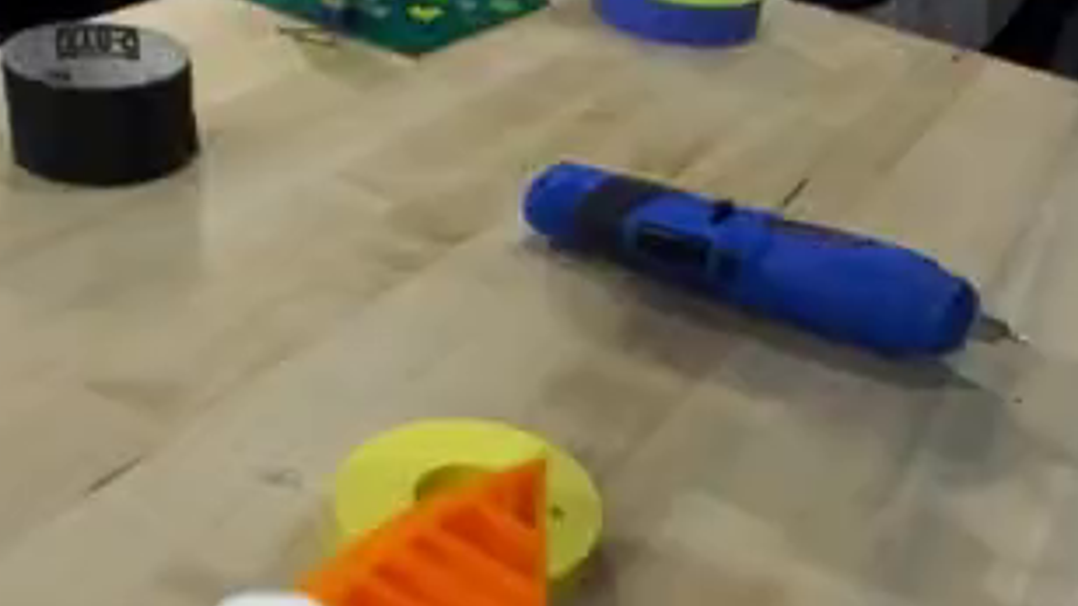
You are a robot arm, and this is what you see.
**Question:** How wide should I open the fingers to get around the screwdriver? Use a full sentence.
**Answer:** For the screwdriver, the width is 41mm.

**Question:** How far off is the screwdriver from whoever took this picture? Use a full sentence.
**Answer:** The camera is separated from the screwdriver by 542mm.

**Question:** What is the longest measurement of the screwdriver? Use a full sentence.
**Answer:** Lengthwise, the screwdriver comes in at around 232mm.

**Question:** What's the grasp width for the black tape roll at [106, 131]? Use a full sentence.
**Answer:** A grasp on the black tape roll at [106, 131] requires a jaw opening of about 80mm.

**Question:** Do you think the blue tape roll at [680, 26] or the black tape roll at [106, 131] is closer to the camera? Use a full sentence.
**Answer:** The nearer to the camera, of the blue tape roll at [680, 26] and the black tape roll at [106, 131], is the black tape roll.

